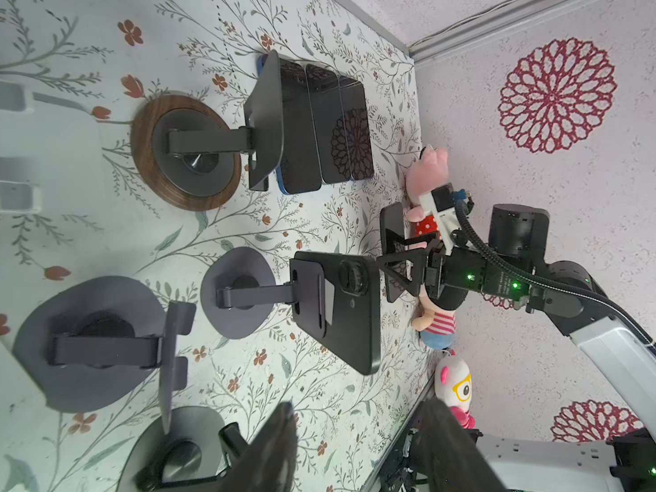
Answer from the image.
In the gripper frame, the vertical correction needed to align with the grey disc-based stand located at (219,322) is 10 cm down.
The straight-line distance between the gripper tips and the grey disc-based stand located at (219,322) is 24 cm.
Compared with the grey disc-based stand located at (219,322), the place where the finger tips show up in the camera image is lower.
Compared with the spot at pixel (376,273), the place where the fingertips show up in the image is lower.
